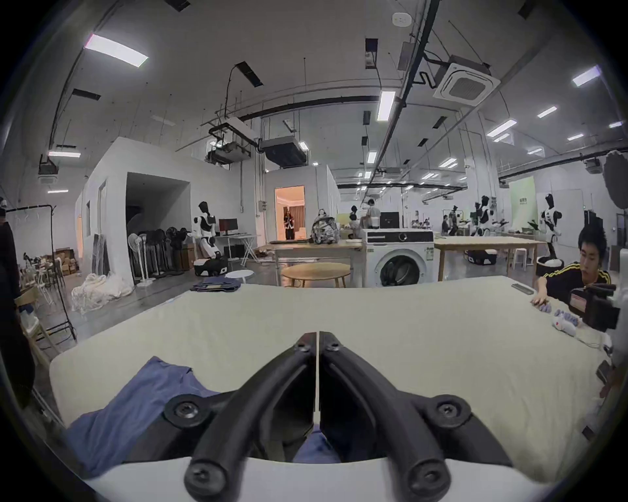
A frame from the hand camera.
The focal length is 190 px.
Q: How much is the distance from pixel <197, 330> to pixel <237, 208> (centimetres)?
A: Roughly 626.1 centimetres.
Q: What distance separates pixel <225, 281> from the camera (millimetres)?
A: Approximately 1010 millimetres.
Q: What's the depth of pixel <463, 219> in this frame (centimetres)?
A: The depth is 529.9 centimetres.
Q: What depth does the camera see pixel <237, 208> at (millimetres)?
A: Somewhere near 6075 millimetres.
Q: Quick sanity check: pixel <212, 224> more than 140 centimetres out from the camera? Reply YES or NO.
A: YES
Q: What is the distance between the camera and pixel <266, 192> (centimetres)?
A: 663.4 centimetres, roughly.
